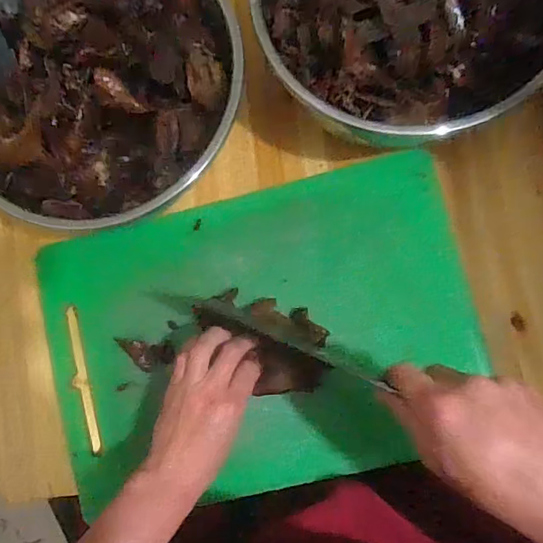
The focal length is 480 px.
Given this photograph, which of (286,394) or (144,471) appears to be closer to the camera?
(144,471)

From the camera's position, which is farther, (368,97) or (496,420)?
(368,97)

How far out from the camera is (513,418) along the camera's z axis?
305 millimetres

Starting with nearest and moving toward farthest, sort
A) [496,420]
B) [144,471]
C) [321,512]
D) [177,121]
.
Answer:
1. [496,420]
2. [144,471]
3. [321,512]
4. [177,121]

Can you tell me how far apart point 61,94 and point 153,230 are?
0.165m

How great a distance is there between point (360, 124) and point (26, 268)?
41.3 centimetres

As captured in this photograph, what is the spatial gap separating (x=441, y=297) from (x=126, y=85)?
38.8cm

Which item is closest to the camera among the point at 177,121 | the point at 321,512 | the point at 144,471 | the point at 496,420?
the point at 496,420

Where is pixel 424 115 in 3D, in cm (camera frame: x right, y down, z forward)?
(14.3, -14.4, 49.7)

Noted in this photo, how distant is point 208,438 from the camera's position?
0.413 m

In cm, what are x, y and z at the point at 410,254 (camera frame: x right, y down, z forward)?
(14.4, -1.6, 52.6)

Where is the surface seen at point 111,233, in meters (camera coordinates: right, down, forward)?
(-0.186, -0.043, 0.553)

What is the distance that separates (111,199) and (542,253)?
473mm

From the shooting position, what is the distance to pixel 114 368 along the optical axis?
0.518m

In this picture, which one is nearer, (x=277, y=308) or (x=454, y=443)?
(x=454, y=443)

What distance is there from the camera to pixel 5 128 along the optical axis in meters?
0.479

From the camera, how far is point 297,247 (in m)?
0.535

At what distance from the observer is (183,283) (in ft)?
1.788

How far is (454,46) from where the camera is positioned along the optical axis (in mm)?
486

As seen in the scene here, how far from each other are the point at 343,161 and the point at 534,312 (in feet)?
0.854

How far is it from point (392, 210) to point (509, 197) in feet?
0.447

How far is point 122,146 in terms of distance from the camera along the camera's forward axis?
53.9 cm

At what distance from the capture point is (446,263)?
0.522 meters
